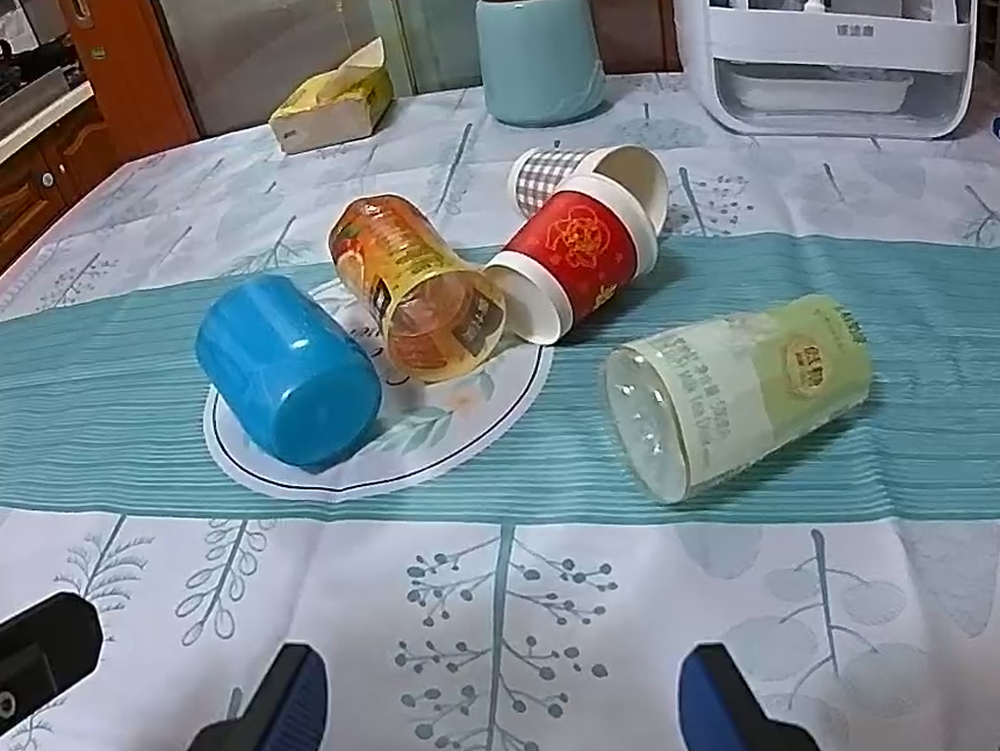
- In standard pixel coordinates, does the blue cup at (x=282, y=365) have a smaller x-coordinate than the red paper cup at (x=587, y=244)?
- Yes
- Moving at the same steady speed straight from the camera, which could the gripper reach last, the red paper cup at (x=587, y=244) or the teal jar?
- The teal jar
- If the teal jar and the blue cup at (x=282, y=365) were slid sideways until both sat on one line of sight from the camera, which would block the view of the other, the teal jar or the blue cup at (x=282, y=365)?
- The blue cup
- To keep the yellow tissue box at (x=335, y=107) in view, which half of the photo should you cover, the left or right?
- Right
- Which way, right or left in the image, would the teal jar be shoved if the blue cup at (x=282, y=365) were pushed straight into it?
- Right
